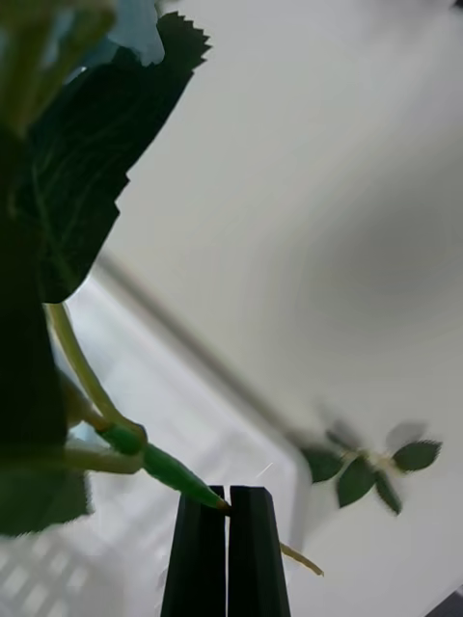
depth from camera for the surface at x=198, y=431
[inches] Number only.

14.9

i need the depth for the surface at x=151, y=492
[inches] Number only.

15.4

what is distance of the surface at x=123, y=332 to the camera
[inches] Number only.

14.5

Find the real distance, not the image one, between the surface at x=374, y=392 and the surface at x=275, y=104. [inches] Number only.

11.1

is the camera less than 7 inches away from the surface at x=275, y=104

no

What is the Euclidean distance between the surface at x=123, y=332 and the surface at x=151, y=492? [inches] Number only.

6.7

